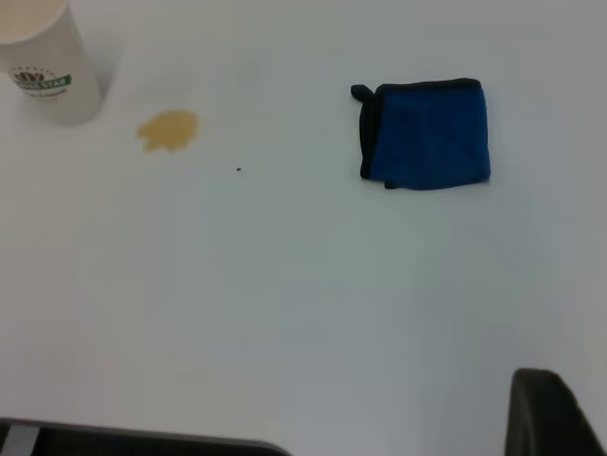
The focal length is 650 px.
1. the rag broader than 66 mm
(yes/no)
Yes.
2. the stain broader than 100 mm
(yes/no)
No.
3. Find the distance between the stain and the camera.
About 622 mm.
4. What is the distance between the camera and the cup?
About 544 mm.
